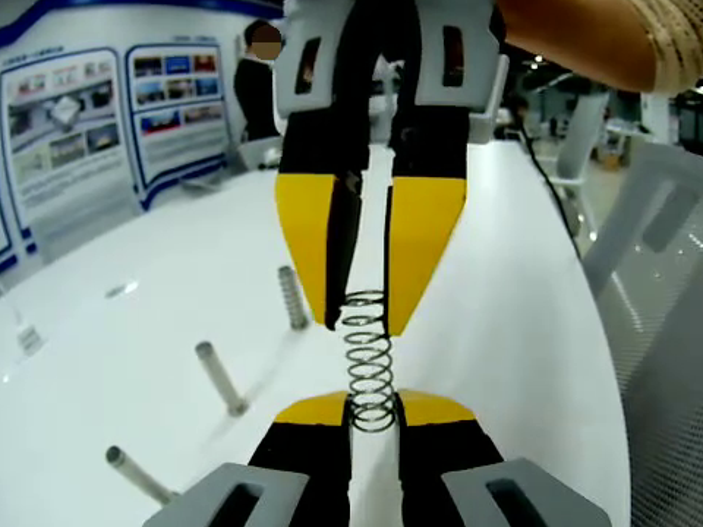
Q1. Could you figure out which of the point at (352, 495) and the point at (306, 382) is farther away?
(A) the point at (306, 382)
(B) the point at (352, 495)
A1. A

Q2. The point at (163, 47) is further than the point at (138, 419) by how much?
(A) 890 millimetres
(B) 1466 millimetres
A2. B

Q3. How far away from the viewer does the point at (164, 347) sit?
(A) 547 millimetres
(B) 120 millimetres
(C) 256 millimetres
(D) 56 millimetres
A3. C

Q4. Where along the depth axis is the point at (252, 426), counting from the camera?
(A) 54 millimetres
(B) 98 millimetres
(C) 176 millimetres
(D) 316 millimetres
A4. C

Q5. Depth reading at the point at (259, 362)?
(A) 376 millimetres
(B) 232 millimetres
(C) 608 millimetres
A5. B

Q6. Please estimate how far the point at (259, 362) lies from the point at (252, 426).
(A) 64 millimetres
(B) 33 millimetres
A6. A

